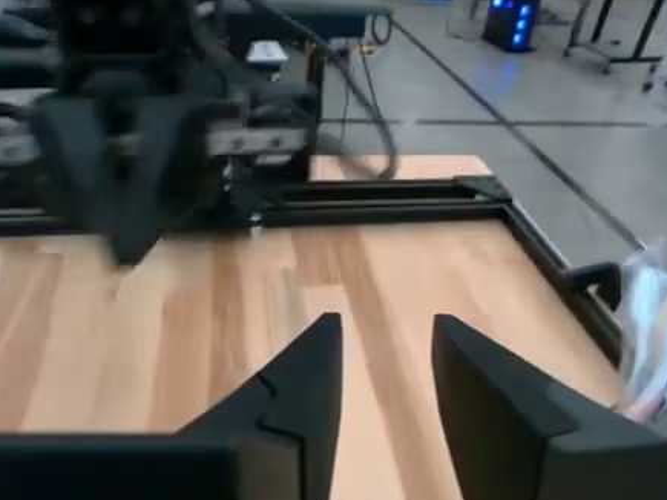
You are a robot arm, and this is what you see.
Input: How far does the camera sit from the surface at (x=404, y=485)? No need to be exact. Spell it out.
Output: thirty-five centimetres
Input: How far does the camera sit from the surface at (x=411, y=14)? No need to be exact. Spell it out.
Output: five hundred twenty-nine centimetres
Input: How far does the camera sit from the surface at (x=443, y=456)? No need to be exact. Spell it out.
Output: thirty-seven centimetres
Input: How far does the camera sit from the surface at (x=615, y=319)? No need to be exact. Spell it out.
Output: forty-eight centimetres
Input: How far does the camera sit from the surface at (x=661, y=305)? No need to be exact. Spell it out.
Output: twenty-six centimetres
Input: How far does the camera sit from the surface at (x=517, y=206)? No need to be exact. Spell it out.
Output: sixty-three centimetres
